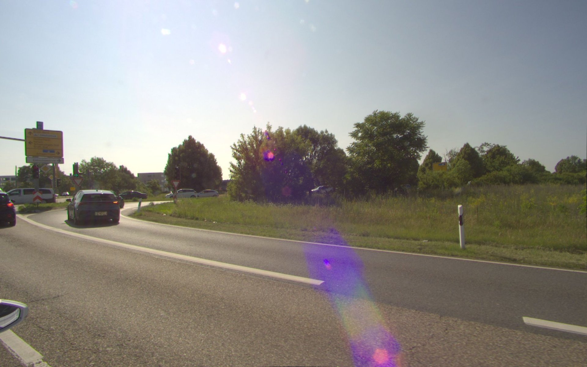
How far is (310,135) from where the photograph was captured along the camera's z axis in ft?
109

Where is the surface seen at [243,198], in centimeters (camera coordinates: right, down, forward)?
(-456, 78, 2718)

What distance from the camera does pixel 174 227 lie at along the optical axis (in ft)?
39.9

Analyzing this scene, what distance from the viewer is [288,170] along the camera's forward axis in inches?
1051

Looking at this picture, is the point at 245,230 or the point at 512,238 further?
the point at 245,230

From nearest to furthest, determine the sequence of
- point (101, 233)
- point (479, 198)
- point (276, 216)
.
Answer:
1. point (101, 233)
2. point (276, 216)
3. point (479, 198)

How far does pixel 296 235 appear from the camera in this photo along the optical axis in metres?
10.4

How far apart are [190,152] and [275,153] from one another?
1099 inches

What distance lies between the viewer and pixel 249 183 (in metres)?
26.5

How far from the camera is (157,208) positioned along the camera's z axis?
21.1 m

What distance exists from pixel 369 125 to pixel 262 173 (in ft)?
47.4

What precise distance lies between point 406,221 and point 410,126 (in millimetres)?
24683

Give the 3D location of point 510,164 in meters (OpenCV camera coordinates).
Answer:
(38.25, -4.22, 52.94)

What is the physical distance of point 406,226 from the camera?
1205 centimetres

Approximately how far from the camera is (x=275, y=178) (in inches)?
1061

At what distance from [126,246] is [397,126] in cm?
2947

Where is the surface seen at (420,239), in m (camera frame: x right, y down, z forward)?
(4.01, 1.55, 9.52)

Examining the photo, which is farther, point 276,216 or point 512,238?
point 276,216

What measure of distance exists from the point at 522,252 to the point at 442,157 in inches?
3122

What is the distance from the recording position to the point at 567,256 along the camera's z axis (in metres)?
7.20

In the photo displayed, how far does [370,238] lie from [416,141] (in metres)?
24.7

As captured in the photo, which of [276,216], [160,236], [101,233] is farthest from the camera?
[276,216]
